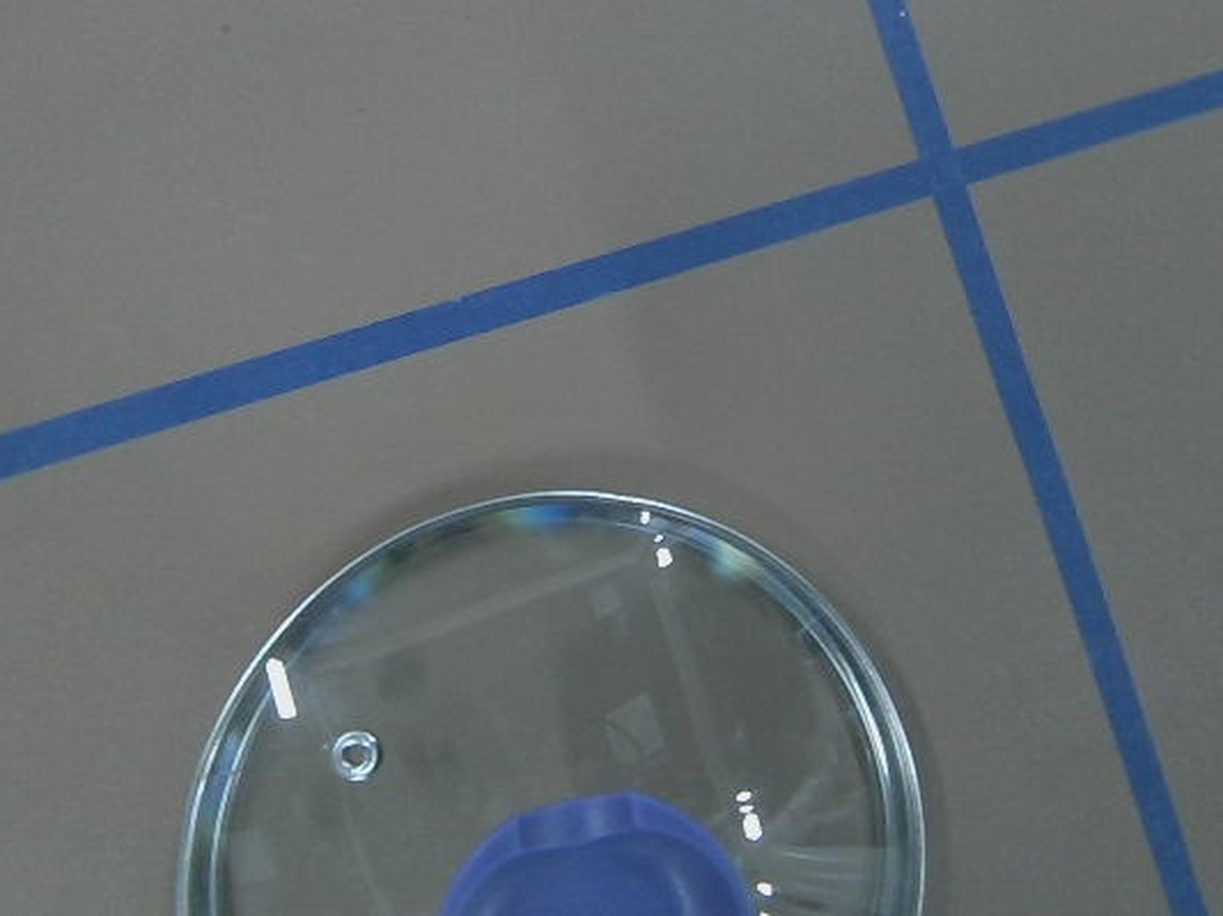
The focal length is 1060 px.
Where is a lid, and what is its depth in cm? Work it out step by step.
Location: (574, 632)
Edge pixels: (216, 722), (902, 722)
Apparent size = 902 - 216 = 686 px
Real size ≈ 16.5 cm
Distance from the camera = focal length · real size / apparent size = 1060 · 16.5 / 686 = 25.5 cm
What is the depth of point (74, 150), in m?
0.25
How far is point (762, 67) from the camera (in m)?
0.28
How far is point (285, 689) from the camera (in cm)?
24.7
